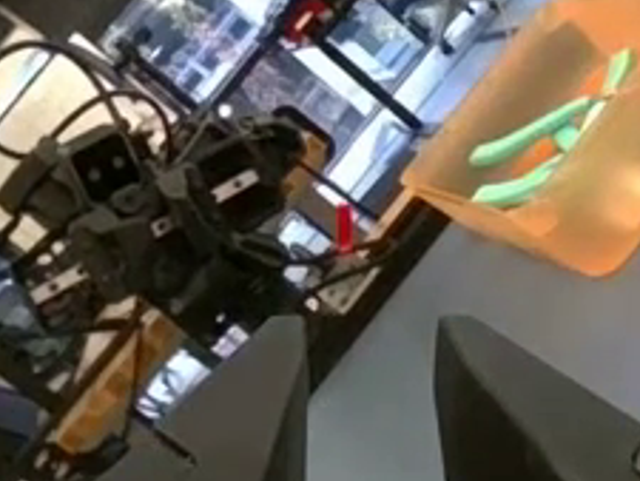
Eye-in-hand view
From this vantage point, how far off is the spot at pixel <35, 200>, in millimetres? No need to be exact.
621 mm.
How far does the spot at pixel <288, 1> sit from the spot at pixel <35, 200>, in millimetres? No need to be exact.
3735 mm.
The spot at pixel <581, 368> is how far from the camera, in millimetres? No need to be exact.
441 mm.
Estimate depth: the spot at pixel <129, 197>. Use millimetres. No need to be exact.
603 mm.
In this image, which is closer: the spot at pixel <288, 1> or the spot at pixel <462, 368>?
The spot at pixel <462, 368>.
Please report the distance between the lens and the spot at pixel <132, 18>. Use millimetres. No need to be exact.
4122 mm.
